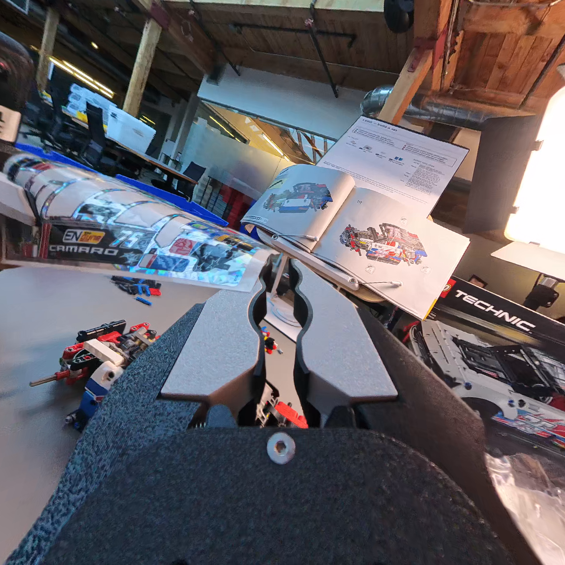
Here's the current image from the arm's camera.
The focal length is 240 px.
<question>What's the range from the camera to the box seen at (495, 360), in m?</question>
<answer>Approx. 0.415 metres</answer>
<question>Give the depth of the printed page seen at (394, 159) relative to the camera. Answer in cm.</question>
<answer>Approx. 56.8 centimetres</answer>
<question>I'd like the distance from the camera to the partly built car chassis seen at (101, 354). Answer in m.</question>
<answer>Approx. 0.201 metres</answer>
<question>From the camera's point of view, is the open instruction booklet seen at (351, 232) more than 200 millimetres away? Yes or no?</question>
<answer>Yes</answer>
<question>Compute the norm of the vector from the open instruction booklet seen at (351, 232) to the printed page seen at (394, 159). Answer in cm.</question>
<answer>Approx. 24.7 centimetres</answer>
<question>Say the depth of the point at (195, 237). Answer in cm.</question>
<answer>Approx. 13.4 centimetres</answer>
